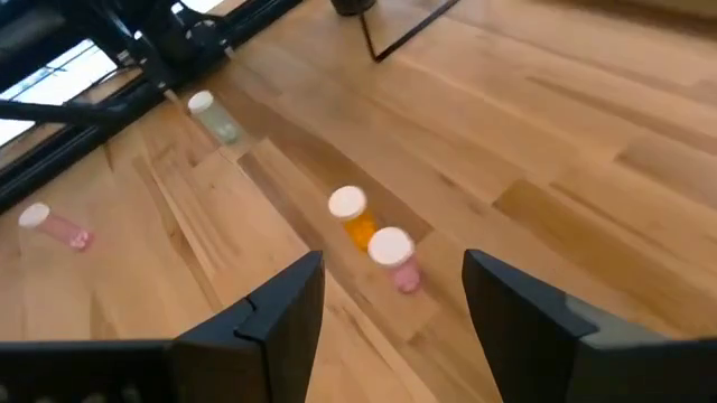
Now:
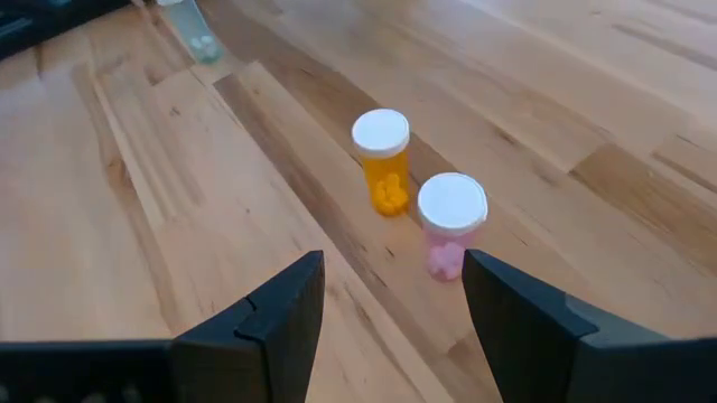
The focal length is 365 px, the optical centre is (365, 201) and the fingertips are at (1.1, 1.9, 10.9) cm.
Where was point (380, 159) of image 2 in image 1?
[348, 220]
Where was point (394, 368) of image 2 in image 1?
[376, 355]
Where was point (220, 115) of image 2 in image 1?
[244, 186]
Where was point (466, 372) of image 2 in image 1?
[421, 352]
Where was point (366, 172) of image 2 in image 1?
[344, 227]
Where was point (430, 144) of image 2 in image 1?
[392, 191]
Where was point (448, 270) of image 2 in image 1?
[406, 286]
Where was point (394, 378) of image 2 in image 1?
[377, 363]
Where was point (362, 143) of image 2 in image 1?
[335, 213]
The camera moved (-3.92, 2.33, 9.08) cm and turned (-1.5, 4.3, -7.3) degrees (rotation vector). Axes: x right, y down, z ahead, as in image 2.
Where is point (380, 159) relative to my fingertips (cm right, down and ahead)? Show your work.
In image 1: (348, 220)
Lens distortion: small
Without the rotation = (348, 220) rotated by (1.5, -4.3, 7.3) degrees = (319, 206)
Shift in x = 319 - 380 = -61 px
Pixels from centre = 319 - 365 = -46 px
Depth = (focal length * move right - pixels from centre * move ahead) / shift = (365 * (-3.92) - (-46) * 9.08) / (-61) = (-1430.8 - (-417.68)) / (-61) = -1013.12 / (-61) = 16.6 cm
Right of the camera = (x - centre x) * depth / focal length = (380 - 365) * 16.6 / 365 = 0.7 cm
Down from the camera = (y - centre y) * depth / focal length = (159 - 201) * 16.6 / 365 = -1.9 cm
From the fingertips = (right, down, depth) - fingertips = (0.7, -1.9, 16.6) - (1.1, 1.9, 10.9) = (-0.4, -3.8, 5.7) cm
Would the fingertips close on that exact spot? no
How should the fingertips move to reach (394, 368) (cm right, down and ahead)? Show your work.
In image 1: (376, 355)
Lens distortion: small
Without the rotation = (376, 355) rotated by (1.5, -4.3, 7.3) degrees = (330, 343)
Shift in x = 330 - 394 = -64 px
Pixels from centre = 330 - 365 = -35 px
Depth = (focal length * move right - pixels from centre * move ahead) / shift = (365 * (-3.92) - (-35) * 9.08) / (-64) = (-1430.8 - (-317.8)) / (-64) = -1113 / (-64) = 17.4 cm
Right of the camera = (x - centre x) * depth / focal length = (394 - 365) * 17.4 / 365 = 1.4 cm
Down from the camera = (y - centre y) * depth / focal length = (368 - 201) * 17.4 / 365 = 8.0 cm
From the fingertips = (right, down, depth) - fingertips = (1.4, 8.0, 17.4) - (1.1, 1.9, 10.9) = (0.3, 6.1, 6.5) cm
Would the fingertips close on that exact spot? no
